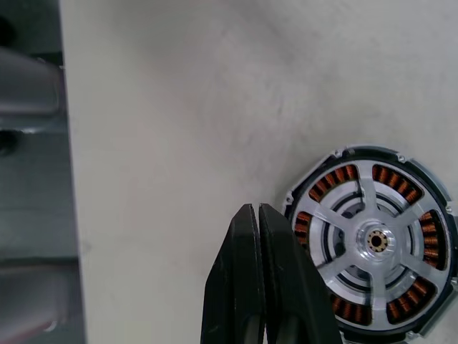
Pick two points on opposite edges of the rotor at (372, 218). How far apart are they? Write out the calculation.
Real span ~ 7.9 cm
Edge pixels: (340, 151), (424, 322)
Apparent span = sqrt((424 - 340)**2 + (322 - 151)**2) = 191 px
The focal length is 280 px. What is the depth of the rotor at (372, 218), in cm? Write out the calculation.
Distance from the camera = focal length * real span / apparent span = 280 * 7.9 / 191 = 11.6 cm
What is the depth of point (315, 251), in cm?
12.5
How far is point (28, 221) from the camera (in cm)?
80.4
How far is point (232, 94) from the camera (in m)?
0.170
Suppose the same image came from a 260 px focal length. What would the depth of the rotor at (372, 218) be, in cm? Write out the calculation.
Distance from the camera = focal length * real span / apparent span = 260 * 7.9 / 191 = 10.8 cm
